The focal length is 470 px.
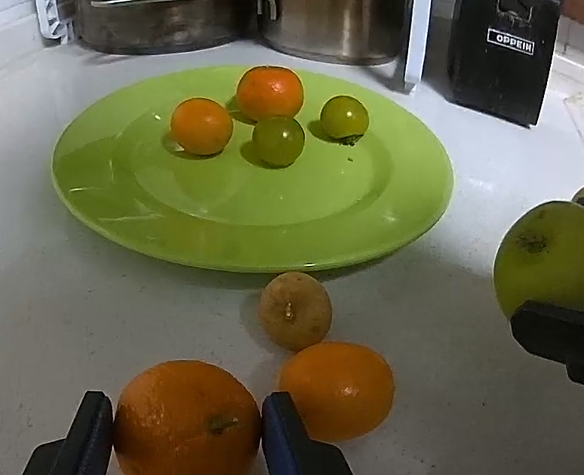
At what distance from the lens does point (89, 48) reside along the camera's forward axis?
0.443 metres

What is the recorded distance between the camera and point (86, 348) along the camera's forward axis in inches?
6.15

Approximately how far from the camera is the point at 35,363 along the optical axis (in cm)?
14.8

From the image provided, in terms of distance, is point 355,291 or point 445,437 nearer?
point 445,437

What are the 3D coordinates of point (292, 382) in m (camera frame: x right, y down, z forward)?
(0.001, 0.042, 0.131)

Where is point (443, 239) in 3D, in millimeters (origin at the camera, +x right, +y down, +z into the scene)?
(78, -1, 230)

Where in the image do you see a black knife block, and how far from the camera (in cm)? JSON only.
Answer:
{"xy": [513, 24], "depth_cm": 32.8}

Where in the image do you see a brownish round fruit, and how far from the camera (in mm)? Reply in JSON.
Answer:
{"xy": [296, 309], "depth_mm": 155}

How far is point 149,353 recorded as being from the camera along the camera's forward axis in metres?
0.159

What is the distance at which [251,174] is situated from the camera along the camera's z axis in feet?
0.809

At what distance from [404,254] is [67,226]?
6.45 inches

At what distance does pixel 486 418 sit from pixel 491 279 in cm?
7.7

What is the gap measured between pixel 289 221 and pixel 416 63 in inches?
8.56

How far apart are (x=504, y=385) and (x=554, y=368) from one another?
0.031 meters

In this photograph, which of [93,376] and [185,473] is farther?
[93,376]

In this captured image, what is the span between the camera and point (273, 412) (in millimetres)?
107

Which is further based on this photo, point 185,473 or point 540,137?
point 540,137

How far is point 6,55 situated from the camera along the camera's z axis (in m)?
0.405

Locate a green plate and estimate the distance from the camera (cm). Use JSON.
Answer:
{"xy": [380, 220], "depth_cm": 21.1}

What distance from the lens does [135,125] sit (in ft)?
0.898
